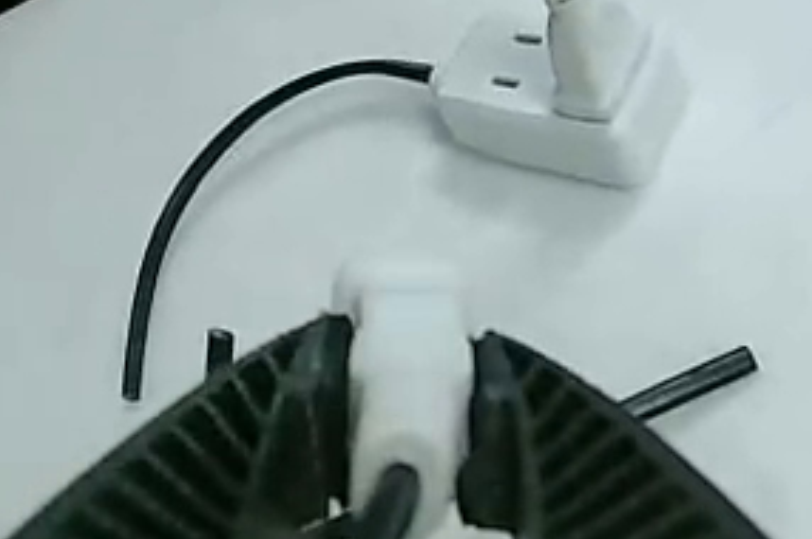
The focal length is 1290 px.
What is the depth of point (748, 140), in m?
0.262
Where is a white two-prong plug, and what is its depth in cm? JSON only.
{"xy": [574, 97], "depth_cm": 25.3}
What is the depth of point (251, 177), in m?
0.318
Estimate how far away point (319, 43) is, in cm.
33.4
